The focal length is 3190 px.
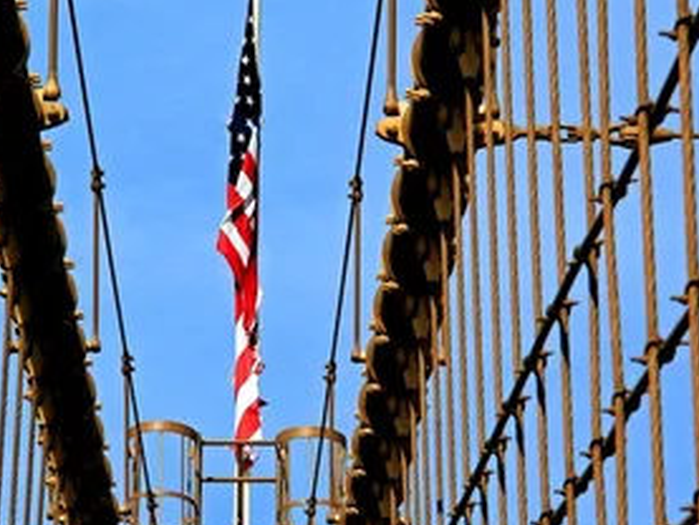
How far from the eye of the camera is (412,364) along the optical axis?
1459cm

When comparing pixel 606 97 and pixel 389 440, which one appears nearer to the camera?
pixel 606 97

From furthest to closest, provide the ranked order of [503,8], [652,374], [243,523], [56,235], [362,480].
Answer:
[243,523], [362,480], [56,235], [503,8], [652,374]

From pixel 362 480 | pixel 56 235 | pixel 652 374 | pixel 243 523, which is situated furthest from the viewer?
pixel 243 523

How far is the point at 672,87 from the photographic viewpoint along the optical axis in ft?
25.4

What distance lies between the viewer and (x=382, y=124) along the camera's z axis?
1302cm

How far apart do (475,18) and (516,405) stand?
1.37 m

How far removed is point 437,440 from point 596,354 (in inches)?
187

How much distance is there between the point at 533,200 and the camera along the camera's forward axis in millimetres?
10511

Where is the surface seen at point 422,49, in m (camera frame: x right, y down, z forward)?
(0.27, -0.78, 11.73)

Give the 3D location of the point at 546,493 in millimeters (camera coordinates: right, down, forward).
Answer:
(639, 750, 10400)

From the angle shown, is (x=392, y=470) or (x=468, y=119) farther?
(x=392, y=470)

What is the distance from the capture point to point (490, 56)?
11098 millimetres

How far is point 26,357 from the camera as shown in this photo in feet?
51.9

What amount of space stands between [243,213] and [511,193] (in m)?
15.0

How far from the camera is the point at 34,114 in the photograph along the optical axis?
12672mm

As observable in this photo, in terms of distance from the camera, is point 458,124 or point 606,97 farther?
point 458,124

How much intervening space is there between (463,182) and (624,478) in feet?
13.4

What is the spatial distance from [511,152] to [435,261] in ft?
7.65

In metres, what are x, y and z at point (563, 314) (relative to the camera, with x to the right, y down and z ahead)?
(0.67, 0.16, 10.03)

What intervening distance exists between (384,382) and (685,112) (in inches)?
312

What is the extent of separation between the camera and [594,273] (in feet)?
30.7

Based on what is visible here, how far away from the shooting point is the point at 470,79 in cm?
1162
